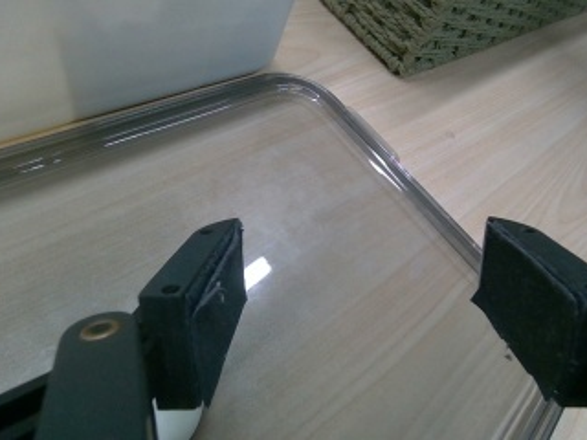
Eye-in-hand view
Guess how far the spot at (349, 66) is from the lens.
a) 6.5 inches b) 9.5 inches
b) 9.5 inches
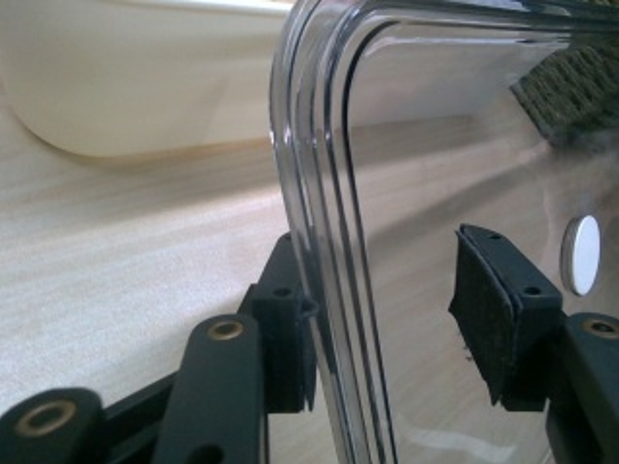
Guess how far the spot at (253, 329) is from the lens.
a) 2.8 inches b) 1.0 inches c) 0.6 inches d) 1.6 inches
a) 2.8 inches
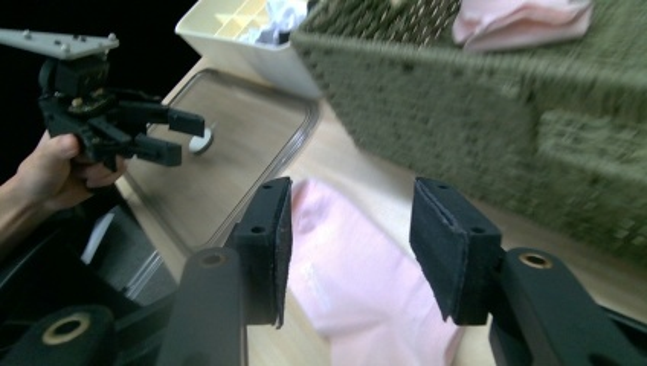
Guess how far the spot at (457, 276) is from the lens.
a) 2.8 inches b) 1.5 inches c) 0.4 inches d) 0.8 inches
a) 2.8 inches
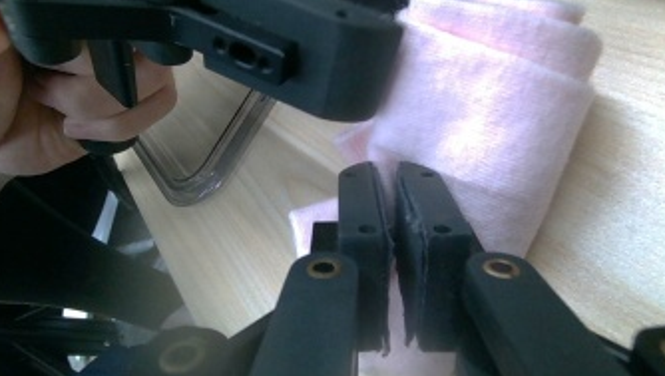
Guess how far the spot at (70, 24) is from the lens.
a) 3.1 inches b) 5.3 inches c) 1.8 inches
a) 3.1 inches
